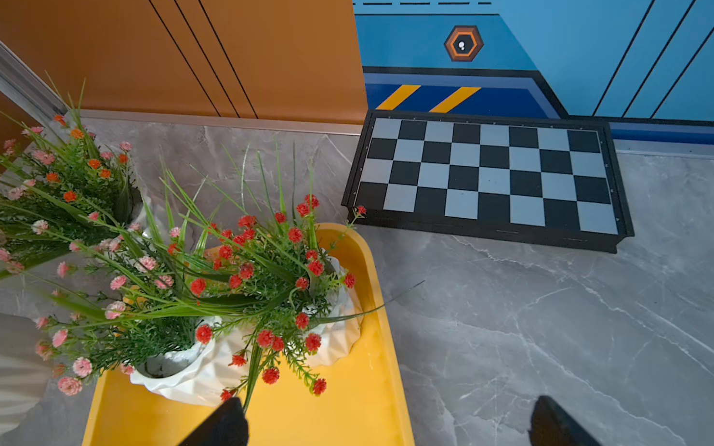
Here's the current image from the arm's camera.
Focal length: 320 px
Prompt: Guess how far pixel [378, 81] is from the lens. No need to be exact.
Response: Its depth is about 469 millimeters.

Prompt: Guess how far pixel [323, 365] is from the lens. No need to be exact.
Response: Its depth is about 325 millimeters.

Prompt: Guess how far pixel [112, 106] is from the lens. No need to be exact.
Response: Its depth is about 653 millimeters.

